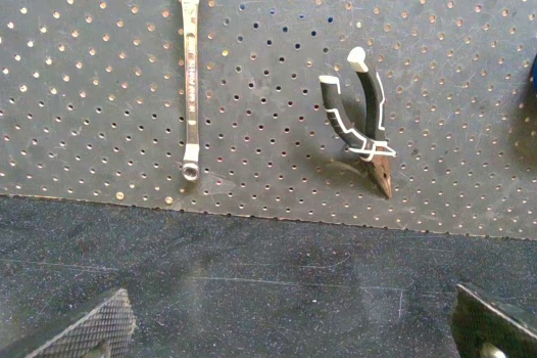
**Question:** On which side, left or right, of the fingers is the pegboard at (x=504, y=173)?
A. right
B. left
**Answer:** A

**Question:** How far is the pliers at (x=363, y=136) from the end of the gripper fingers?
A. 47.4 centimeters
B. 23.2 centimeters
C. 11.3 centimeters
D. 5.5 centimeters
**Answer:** B

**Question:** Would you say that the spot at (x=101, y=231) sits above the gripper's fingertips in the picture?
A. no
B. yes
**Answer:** B

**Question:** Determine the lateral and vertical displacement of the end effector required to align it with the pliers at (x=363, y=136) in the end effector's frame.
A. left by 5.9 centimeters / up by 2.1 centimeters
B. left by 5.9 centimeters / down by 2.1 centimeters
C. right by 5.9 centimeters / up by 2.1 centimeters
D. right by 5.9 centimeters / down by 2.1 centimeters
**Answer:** D

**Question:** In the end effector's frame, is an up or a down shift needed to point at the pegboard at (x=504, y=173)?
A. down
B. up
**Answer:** A

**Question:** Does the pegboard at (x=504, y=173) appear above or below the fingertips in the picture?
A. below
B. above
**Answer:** B

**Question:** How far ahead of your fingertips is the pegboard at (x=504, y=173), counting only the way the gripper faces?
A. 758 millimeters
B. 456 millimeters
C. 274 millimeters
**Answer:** C

